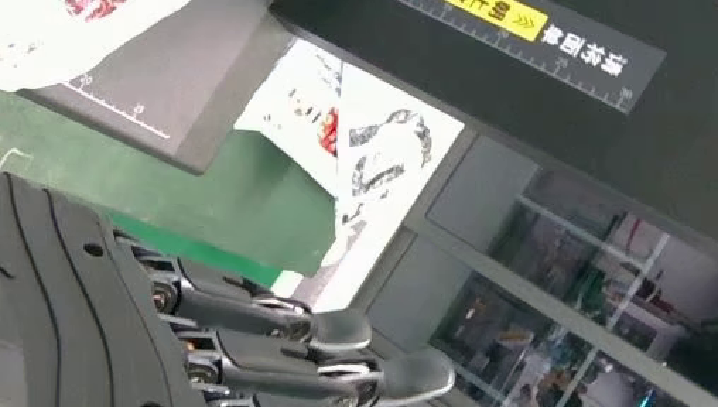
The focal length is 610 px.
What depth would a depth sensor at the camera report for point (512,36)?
Around 456mm
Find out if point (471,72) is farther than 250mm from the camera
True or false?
True
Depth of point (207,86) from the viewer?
Around 534mm
